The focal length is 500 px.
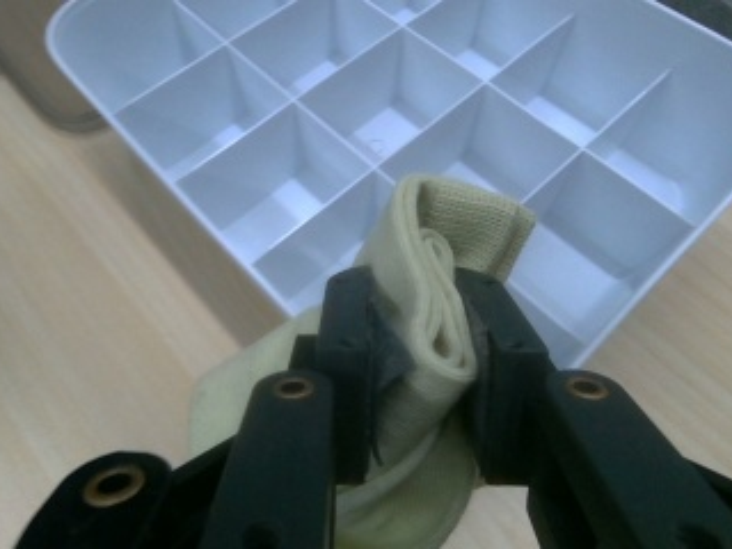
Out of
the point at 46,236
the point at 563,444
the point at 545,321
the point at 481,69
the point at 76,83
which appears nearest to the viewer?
the point at 563,444

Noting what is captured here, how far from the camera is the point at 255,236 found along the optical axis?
286 millimetres

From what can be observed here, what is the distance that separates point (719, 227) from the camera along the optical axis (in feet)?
0.924

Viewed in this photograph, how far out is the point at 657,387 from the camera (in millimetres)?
246

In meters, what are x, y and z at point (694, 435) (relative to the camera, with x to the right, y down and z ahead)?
(0.156, 0.077, 0.236)

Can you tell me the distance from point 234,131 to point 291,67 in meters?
0.057

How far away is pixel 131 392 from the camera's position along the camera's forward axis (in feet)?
0.834

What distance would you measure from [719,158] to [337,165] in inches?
7.91

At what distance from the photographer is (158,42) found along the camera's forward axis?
304 millimetres

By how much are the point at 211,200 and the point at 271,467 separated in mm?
231

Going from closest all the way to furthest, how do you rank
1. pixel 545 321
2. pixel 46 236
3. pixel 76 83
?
pixel 545 321
pixel 76 83
pixel 46 236

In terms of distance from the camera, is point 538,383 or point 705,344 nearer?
point 538,383

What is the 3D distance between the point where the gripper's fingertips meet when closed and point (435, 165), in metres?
0.189

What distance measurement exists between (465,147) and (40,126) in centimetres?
28.2

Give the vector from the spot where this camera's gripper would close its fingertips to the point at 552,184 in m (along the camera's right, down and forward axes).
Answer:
(0.084, -0.051, 0.133)

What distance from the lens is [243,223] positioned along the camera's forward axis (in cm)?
29.0

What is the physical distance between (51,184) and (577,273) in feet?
1.055

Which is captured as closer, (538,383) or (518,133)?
(538,383)

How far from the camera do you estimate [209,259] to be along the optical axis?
0.933ft

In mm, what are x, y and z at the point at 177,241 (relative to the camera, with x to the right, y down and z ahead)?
(-110, -20, 290)

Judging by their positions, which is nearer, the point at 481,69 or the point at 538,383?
the point at 538,383

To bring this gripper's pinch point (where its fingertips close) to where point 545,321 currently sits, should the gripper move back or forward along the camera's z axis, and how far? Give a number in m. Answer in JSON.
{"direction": "forward", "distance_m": 0.092}

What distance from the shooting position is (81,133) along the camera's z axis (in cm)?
32.8

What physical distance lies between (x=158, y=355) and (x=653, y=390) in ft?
0.829

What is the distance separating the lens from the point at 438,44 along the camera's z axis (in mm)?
320

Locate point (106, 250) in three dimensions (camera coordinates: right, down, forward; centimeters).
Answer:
(-15.2, -1.4, 28.9)

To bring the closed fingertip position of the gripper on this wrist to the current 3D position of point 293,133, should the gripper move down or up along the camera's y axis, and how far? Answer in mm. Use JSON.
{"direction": "up", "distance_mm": 85}
